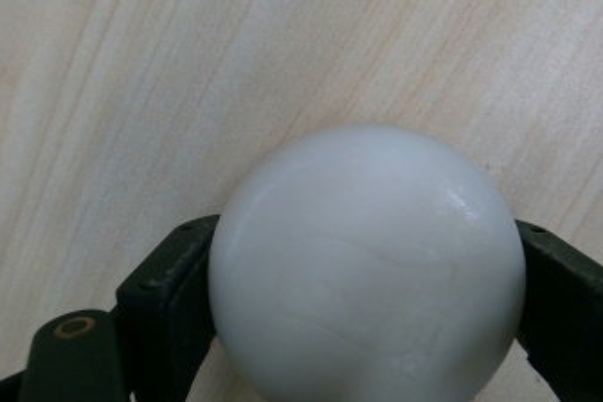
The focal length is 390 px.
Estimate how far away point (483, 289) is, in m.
0.072
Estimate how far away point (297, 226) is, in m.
0.071
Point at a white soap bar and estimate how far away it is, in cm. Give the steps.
Position in the image: (366, 273)
Edges: (209, 279), (524, 279)
Apparent size = 524 − 209 = 315 px
Physical size ≈ 6.1 cm
Distance from the camera = focal length × physical size / apparent size = 390 × 6.1 / 315 = 7.6 cm
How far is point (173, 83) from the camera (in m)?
0.106
